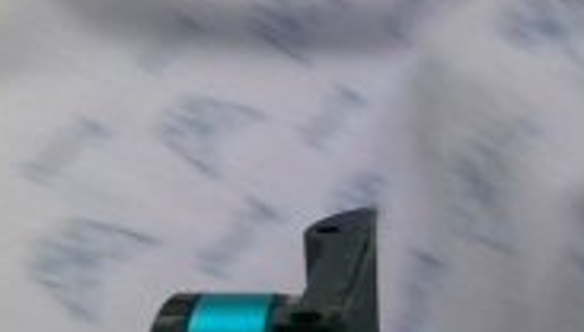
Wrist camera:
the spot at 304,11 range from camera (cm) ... 24.0
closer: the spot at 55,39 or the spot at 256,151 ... spot at 256,151
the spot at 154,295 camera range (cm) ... 18.7
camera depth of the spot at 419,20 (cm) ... 23.5
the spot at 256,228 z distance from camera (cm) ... 19.6
